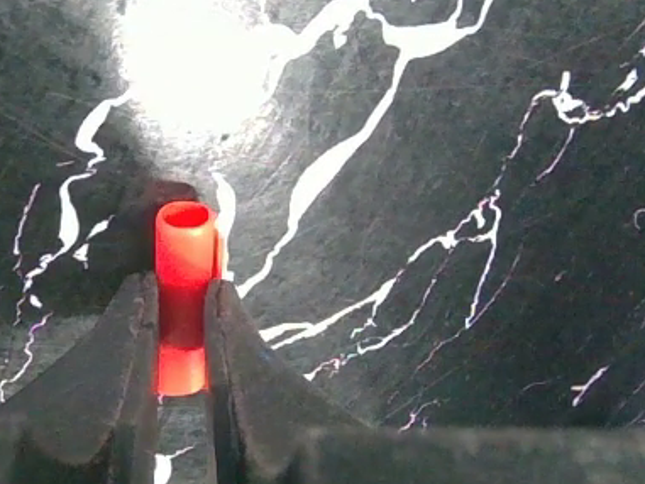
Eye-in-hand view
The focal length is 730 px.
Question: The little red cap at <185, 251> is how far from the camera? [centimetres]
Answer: Looks like 13.2 cm.

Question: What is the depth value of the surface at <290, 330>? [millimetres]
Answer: I'd say 171 mm.

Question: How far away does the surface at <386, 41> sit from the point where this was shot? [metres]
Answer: Approximately 0.137 m.

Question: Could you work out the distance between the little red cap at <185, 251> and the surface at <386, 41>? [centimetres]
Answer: My estimate is 5.3 cm.

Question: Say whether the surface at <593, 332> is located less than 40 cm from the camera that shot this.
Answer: yes

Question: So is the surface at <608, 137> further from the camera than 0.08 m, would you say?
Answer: yes

